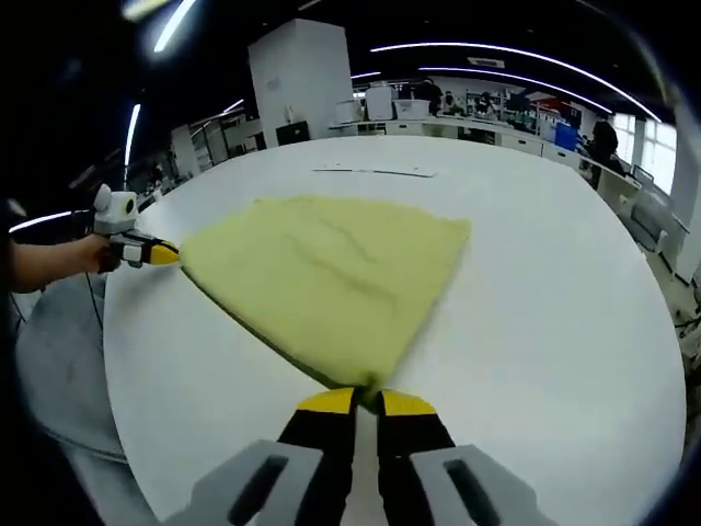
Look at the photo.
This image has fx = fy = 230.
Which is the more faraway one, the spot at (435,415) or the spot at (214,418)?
The spot at (214,418).
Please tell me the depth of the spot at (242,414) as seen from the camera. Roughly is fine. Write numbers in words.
Eleven centimetres.
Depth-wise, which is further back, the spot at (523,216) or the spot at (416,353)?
The spot at (523,216).
